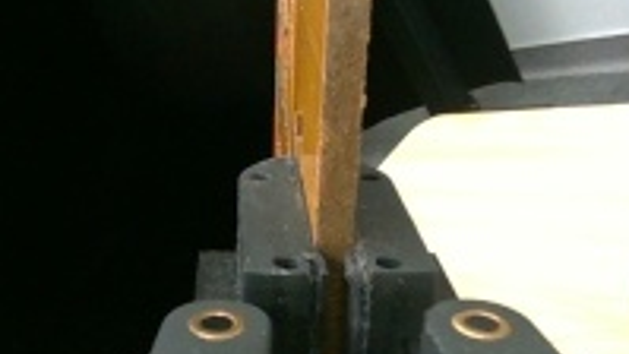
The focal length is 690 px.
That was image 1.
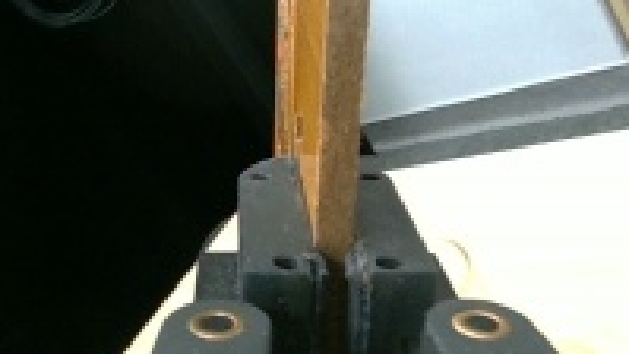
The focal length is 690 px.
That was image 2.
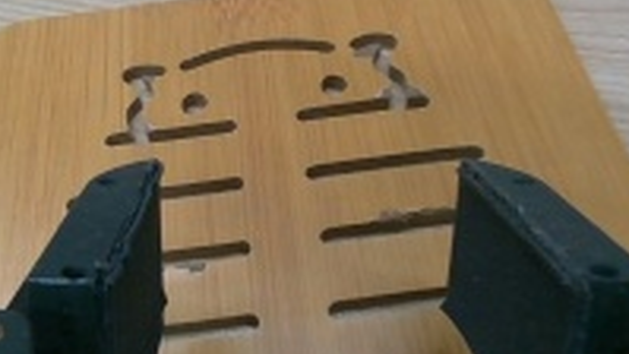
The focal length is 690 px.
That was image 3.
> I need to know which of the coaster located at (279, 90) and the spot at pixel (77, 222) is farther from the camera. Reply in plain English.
I think the coaster located at (279, 90).
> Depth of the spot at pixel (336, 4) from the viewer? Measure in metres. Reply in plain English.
It's about 0.17 meters away.
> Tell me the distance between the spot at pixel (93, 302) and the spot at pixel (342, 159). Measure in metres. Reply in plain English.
Just about 0.08 meters.
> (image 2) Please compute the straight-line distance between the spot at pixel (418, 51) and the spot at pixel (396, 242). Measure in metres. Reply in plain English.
About 1.73 meters.
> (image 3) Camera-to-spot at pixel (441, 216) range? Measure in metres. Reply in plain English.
Around 0.14 meters.
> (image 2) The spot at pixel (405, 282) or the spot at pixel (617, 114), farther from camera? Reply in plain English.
It's the spot at pixel (617, 114).
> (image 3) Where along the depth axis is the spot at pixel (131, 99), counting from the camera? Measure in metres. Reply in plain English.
0.15 meters.
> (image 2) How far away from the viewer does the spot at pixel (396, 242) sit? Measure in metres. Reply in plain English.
0.09 meters, roughly.
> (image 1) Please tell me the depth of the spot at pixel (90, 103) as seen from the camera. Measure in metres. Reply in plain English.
Roughly 1.31 meters.
